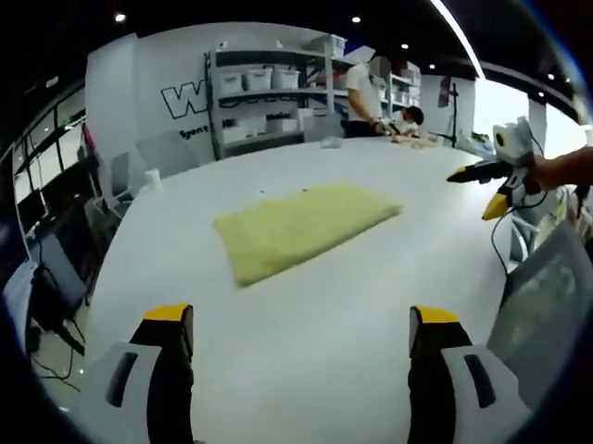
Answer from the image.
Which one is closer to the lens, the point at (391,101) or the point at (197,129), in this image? point at (197,129)
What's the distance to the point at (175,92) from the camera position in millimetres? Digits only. 1695
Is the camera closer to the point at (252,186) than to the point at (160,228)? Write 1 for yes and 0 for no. 0
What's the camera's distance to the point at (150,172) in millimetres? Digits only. 663
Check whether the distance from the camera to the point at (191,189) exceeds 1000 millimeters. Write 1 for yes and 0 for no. 0
